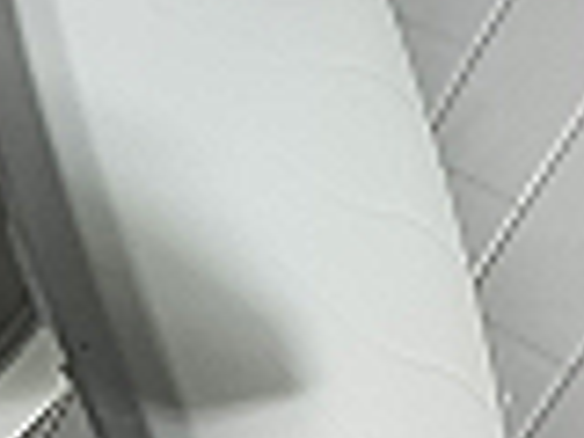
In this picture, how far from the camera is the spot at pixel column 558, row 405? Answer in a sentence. The spot at pixel column 558, row 405 is at a depth of 461 millimetres.
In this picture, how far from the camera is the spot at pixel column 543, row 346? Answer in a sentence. The spot at pixel column 543, row 346 is at a depth of 464 millimetres.
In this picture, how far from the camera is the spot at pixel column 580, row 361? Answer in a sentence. The spot at pixel column 580, row 361 is at a depth of 457 millimetres.
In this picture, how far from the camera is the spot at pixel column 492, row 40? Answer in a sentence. The spot at pixel column 492, row 40 is at a depth of 476 millimetres.
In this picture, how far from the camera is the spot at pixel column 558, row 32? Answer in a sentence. The spot at pixel column 558, row 32 is at a depth of 464 millimetres.
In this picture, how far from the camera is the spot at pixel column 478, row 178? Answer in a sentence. The spot at pixel column 478, row 178 is at a depth of 479 millimetres.
